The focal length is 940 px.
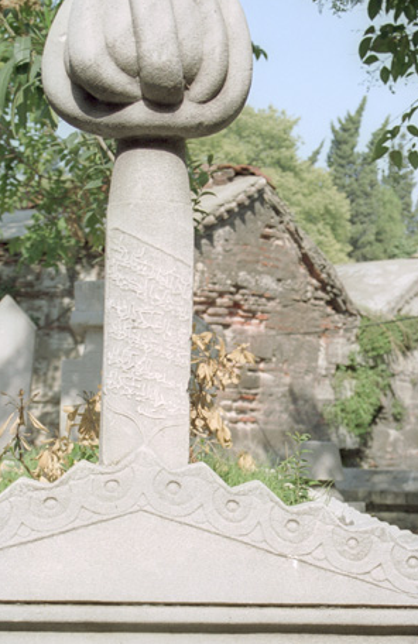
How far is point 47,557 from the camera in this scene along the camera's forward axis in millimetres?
2171

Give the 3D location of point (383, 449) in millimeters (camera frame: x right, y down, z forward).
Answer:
(2519, 1845, 13511)

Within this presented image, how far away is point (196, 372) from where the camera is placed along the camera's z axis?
310cm

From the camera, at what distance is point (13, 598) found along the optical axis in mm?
2148

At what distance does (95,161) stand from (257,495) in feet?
11.9

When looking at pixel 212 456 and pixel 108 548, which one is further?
pixel 212 456

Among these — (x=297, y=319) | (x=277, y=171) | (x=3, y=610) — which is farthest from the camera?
(x=277, y=171)

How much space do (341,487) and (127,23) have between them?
588 cm

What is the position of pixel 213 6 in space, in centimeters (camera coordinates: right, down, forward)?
(1, -85, 257)

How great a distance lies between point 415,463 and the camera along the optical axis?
44.7 ft

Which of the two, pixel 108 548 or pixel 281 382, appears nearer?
pixel 108 548

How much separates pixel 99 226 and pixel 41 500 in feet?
14.1

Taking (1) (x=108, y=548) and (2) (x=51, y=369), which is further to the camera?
(2) (x=51, y=369)

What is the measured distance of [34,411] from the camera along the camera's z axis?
10468 mm

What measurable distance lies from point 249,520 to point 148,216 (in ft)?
2.82

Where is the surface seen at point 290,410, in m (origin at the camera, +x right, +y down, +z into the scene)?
(1.10, 1.19, 12.69)

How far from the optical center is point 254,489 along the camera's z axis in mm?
2240

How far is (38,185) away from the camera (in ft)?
23.9

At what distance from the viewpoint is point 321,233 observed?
33.6m

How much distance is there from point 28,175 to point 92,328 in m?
1.84

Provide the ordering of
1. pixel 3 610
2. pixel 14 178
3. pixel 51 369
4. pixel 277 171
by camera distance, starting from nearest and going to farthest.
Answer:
1. pixel 3 610
2. pixel 14 178
3. pixel 51 369
4. pixel 277 171

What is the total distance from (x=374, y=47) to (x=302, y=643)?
143 inches

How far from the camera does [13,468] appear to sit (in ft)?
9.51
